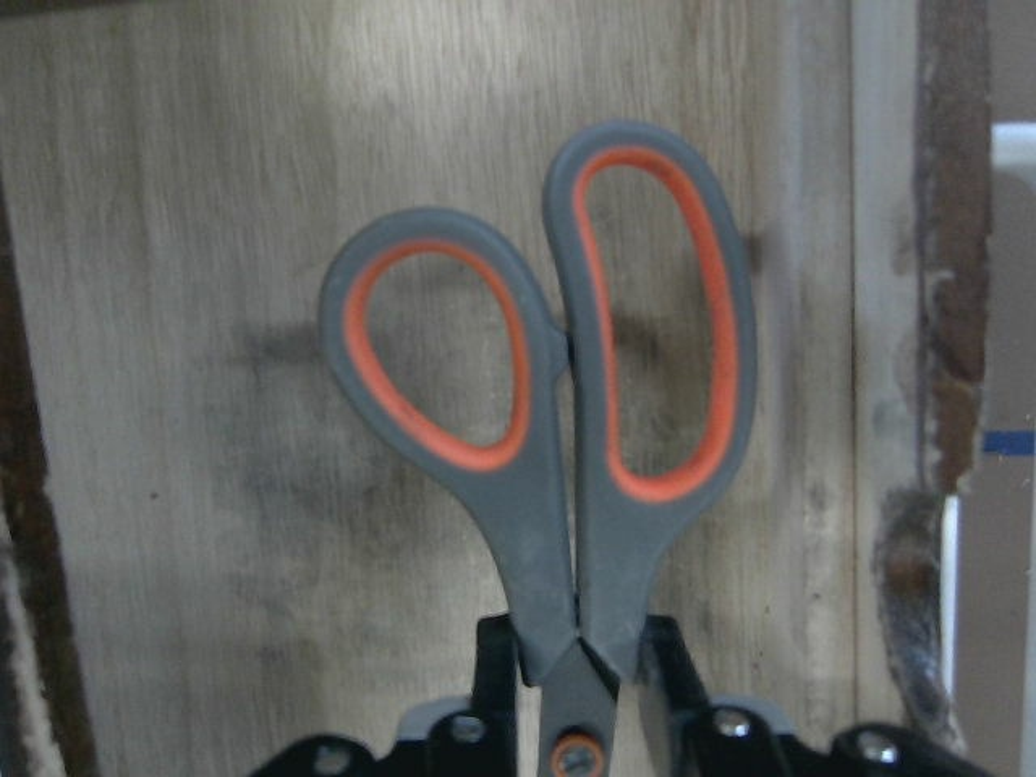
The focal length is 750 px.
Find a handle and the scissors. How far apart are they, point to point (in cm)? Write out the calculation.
Handle: at (632, 513), depth ≈ 14.0 cm
Scissors: at (577, 627), depth ≈ 14.5 cm
Offset across the image ≈ 2.5 cm
Depth offset = 14.5 - 14.0 = 0.5 cm
Straight-line distance = sqrt(offset across the image^2 + depth offset^2) = sqrt(2.5^2 + 0.5^2) = 2.5 cm
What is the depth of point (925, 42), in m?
0.11
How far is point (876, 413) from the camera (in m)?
0.13
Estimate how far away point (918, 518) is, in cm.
13.2
